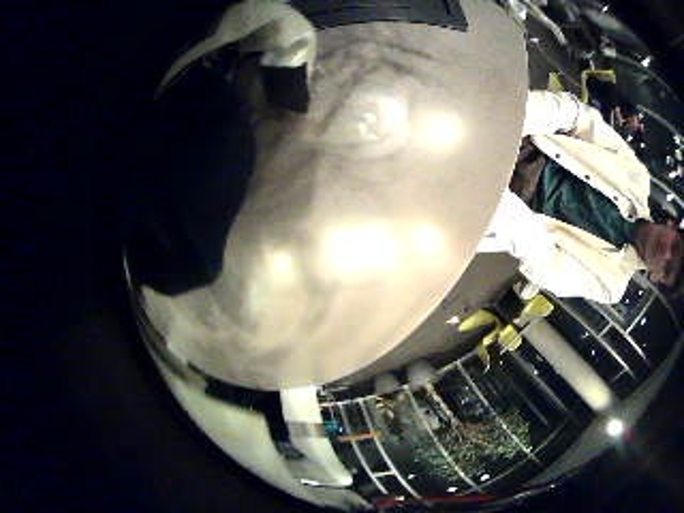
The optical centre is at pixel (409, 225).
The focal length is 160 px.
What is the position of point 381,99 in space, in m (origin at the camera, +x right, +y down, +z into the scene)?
(-0.015, -0.064, 0.068)

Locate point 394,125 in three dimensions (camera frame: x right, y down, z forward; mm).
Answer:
(-9, -54, 76)

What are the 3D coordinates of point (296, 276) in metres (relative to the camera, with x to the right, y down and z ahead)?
(-0.074, 0.033, 0.088)

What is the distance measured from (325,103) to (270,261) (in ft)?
0.306

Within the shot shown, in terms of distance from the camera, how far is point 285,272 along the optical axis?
3.28 inches

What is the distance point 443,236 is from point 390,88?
0.346ft

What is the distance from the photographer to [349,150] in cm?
7.3

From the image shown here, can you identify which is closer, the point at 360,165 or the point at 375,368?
the point at 360,165

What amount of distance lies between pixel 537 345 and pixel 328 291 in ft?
13.330

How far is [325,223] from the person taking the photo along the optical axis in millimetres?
83

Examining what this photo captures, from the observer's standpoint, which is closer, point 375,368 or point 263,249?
point 263,249

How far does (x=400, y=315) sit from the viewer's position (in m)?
0.151

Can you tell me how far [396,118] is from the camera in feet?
0.246

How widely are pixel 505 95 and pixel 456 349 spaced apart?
3895 mm

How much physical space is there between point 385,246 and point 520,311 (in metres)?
3.048

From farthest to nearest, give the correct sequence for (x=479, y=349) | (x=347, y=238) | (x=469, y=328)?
(x=469, y=328), (x=479, y=349), (x=347, y=238)

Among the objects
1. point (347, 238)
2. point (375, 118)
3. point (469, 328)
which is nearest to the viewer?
point (375, 118)

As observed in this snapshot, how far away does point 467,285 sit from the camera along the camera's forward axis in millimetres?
1647

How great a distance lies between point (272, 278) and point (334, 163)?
84mm

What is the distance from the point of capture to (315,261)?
0.294 feet

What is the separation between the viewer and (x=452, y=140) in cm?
9.3

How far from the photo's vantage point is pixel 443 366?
8.769 ft

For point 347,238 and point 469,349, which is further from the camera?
point 469,349
